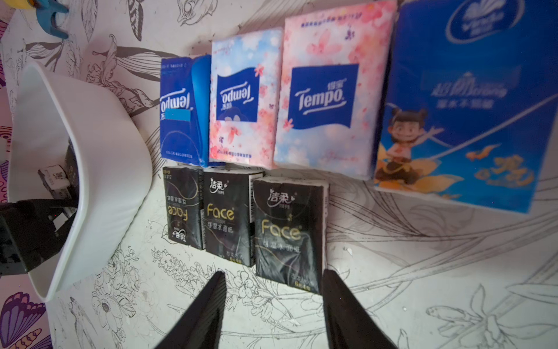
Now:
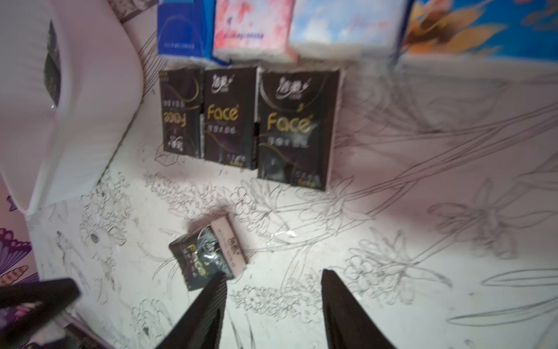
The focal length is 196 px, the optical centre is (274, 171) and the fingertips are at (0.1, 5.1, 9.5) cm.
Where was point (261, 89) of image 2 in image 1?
[253, 196]
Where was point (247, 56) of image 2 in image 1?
[239, 163]
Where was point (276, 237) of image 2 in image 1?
[281, 324]
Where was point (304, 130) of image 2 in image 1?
[295, 237]
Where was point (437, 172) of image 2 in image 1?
[429, 274]
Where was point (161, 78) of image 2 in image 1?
[164, 175]
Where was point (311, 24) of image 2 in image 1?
[292, 152]
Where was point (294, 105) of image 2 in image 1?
[284, 214]
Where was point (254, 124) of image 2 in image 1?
[249, 224]
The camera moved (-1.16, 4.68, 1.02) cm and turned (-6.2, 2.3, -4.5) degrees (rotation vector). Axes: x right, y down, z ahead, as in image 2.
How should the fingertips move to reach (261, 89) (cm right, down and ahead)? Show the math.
In image 1: (253, 196)
Lens distortion: small, but non-square pixels can throw off triangulation
Estimated depth ≈ 11.9 cm
Right of the camera ≈ -0.8 cm
Down from the camera ≈ -4.6 cm
Offset = (right, down, depth) - fingertips = (-0.8, -4.6, 11.9) - (0.1, 5.1, 9.5) = (-0.9, -9.7, 2.4) cm
Between the fingers? no
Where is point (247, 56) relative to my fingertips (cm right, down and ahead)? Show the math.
In image 1: (239, 163)
Lens distortion: small, but non-square pixels can throw off triangulation
Estimated depth ≈ 12.6 cm
Right of the camera ≈ -1.7 cm
Down from the camera ≈ -6.8 cm
Offset = (right, down, depth) - fingertips = (-1.7, -6.8, 12.6) - (0.1, 5.1, 9.5) = (-1.8, -11.9, 3.1) cm
Between the fingers? no
